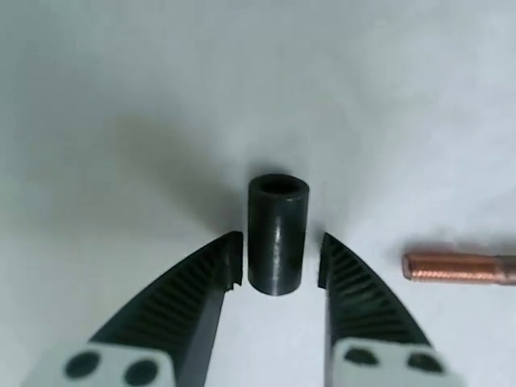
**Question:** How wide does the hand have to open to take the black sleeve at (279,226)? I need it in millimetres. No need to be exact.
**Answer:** 19 millimetres

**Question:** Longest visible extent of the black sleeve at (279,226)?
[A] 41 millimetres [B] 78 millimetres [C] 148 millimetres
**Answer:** [A] 41 millimetres

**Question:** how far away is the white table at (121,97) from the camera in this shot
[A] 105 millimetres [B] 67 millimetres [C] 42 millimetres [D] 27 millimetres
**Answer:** [A] 105 millimetres

